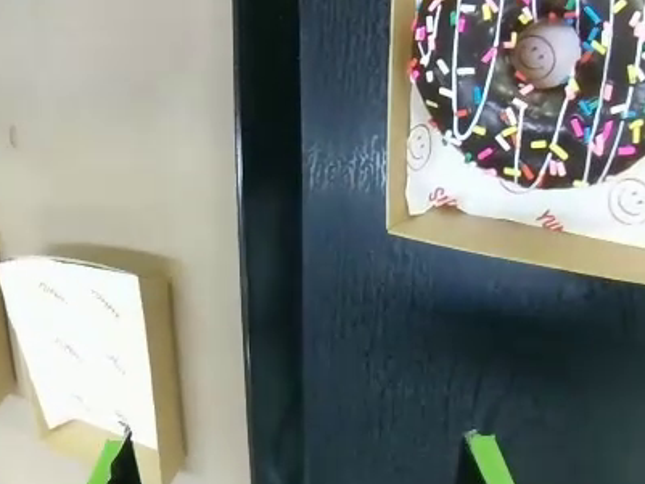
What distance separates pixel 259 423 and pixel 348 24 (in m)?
0.194

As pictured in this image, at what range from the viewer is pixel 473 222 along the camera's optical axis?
0.213 meters

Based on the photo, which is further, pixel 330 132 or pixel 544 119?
pixel 330 132

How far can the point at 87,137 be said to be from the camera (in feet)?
1.113

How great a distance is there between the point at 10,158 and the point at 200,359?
0.213 m

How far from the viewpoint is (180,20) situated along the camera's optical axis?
291 millimetres

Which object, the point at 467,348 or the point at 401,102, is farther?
the point at 467,348

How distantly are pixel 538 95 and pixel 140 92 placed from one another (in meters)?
0.223

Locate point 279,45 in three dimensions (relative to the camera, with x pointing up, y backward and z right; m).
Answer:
(0.088, -0.252, -0.019)

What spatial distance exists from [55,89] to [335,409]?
0.874 feet

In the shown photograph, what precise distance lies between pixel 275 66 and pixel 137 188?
0.123 metres

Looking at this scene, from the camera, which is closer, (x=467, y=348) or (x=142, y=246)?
(x=467, y=348)

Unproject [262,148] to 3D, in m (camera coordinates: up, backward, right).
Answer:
(0.042, -0.256, -0.026)

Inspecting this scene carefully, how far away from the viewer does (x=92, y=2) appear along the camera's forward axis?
31.8 cm

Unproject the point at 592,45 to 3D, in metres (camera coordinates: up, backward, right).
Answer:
(0.063, -0.164, 0.085)

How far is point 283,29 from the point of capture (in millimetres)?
252

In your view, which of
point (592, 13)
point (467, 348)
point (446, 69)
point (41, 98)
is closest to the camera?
point (592, 13)

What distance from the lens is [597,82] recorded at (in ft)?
0.541

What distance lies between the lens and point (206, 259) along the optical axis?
0.312 metres

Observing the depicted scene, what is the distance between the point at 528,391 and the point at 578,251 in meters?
0.073

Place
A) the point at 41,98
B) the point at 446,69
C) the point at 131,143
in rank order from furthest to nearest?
the point at 41,98
the point at 131,143
the point at 446,69

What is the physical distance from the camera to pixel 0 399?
0.417 meters

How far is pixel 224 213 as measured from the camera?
299 millimetres
